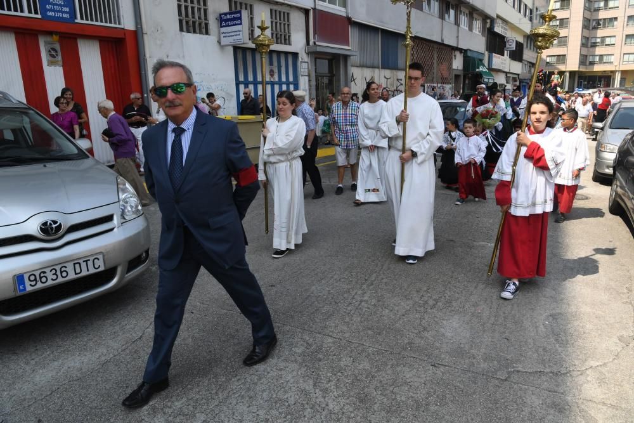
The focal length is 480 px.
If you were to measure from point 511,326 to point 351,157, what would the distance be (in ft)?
18.9

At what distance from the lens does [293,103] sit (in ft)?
17.6

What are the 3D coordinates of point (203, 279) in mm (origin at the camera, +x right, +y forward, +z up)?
(-1083, 4633, -655)

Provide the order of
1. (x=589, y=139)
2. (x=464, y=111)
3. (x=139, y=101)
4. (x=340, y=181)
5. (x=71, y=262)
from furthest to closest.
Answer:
(x=589, y=139) > (x=464, y=111) > (x=139, y=101) > (x=340, y=181) > (x=71, y=262)

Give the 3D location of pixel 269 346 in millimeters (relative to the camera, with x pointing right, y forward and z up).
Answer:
(-316, 3242, -904)

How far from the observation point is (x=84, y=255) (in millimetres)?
3430

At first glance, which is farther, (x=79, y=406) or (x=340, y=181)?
(x=340, y=181)

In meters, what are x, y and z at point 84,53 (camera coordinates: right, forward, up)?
(-4.90, 10.18, 3.32)

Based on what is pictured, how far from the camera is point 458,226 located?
20.9 ft

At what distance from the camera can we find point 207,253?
111 inches

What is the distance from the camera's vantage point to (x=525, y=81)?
52344 mm

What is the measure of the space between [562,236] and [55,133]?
5.79m

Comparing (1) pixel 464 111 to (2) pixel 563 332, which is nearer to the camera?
(2) pixel 563 332

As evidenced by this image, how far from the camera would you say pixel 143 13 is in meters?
10.9

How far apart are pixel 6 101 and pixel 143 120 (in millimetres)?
4786

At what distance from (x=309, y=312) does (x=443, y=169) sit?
5692 mm

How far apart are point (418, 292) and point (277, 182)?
2016 mm

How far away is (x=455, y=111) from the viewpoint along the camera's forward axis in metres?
12.9

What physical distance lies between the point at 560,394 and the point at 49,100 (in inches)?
400

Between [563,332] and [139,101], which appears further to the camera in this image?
[139,101]

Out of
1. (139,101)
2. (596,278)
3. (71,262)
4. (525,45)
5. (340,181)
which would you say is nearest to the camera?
(71,262)

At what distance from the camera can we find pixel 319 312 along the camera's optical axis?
3.88 m

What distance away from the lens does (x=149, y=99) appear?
1120cm
